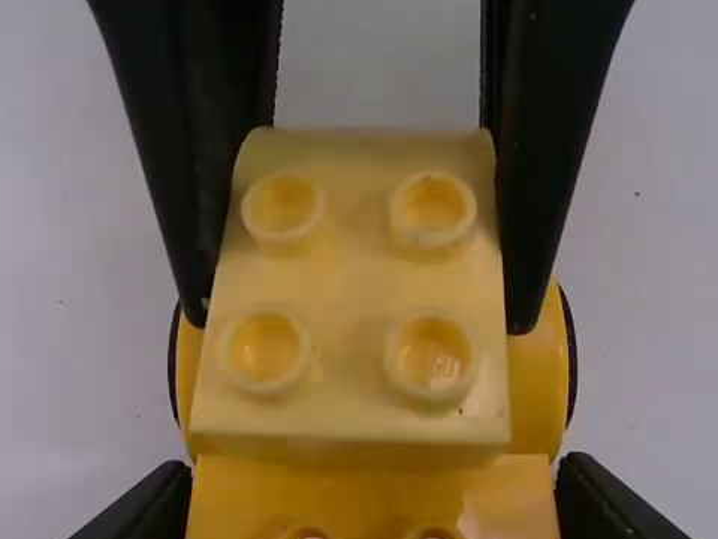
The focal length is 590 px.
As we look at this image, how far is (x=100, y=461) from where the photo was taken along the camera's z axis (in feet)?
0.345

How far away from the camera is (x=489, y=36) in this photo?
0.089 m

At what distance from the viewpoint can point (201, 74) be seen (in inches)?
2.45

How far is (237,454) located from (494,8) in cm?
7.3

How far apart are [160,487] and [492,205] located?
0.059m

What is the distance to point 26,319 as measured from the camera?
0.392 feet

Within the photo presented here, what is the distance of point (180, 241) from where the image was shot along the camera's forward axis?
0.070 meters

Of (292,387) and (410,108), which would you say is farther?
(410,108)

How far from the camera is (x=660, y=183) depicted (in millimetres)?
132

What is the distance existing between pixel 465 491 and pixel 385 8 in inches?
5.25

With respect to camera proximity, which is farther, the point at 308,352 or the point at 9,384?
the point at 9,384

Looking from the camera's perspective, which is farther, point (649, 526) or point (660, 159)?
point (660, 159)

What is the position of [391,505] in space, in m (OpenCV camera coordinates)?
(0.004, 0.031, 0.076)

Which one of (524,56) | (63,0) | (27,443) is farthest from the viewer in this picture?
(63,0)

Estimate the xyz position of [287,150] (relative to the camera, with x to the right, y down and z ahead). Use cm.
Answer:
(-0.9, -1.5, 7.7)

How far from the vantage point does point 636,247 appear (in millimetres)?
124

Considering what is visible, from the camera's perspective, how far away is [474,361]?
0.211 ft

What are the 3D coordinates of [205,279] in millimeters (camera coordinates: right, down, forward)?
(-19, 1, 72)

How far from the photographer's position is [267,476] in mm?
77

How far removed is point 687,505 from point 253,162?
92 mm

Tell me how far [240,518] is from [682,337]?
0.091 m

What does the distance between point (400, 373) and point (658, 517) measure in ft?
0.123

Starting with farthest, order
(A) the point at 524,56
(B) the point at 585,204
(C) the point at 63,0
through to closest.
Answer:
(C) the point at 63,0 → (B) the point at 585,204 → (A) the point at 524,56
